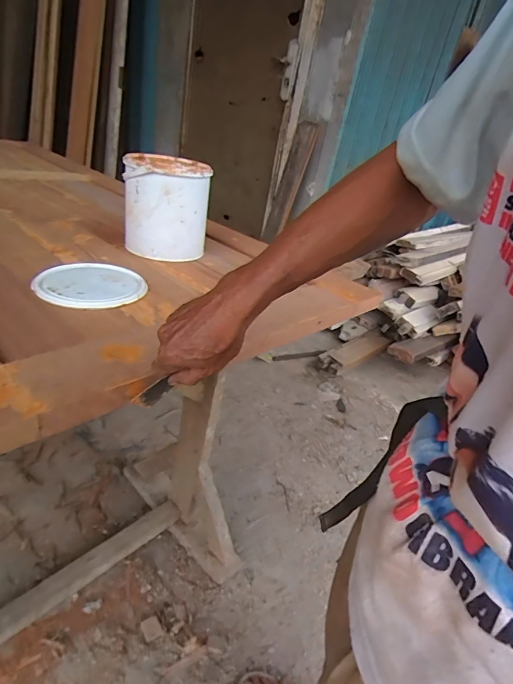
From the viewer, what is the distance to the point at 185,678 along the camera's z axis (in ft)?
2.982

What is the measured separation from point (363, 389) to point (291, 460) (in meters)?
0.627

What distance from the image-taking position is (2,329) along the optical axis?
1.770 ft

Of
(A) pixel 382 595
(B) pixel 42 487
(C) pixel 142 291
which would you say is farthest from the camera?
(B) pixel 42 487

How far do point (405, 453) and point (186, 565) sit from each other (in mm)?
1019

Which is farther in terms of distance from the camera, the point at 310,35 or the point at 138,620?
the point at 310,35

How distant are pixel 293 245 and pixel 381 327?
2.055m

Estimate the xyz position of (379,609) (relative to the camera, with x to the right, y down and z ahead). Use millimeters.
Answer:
(112, 244, 362)

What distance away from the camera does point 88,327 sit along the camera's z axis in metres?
0.576

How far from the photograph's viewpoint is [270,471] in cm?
148.4

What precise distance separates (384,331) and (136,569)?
5.823ft

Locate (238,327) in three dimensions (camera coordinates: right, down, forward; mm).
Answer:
(-18, -14, 399)

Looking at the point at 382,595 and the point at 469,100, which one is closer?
the point at 469,100

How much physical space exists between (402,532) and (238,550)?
101.4 cm

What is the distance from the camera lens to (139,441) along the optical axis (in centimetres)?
148.0

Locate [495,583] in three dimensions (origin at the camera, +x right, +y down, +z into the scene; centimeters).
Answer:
(15.6, 15.7, 25.9)

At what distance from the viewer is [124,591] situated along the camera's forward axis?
3.413 ft

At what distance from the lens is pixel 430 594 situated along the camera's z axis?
1.018ft

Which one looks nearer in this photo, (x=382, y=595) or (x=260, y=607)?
(x=382, y=595)

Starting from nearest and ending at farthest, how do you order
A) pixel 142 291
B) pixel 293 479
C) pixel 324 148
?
pixel 142 291
pixel 293 479
pixel 324 148

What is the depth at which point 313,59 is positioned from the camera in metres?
1.832

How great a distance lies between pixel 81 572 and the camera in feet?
3.299

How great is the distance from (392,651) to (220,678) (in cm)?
80.7
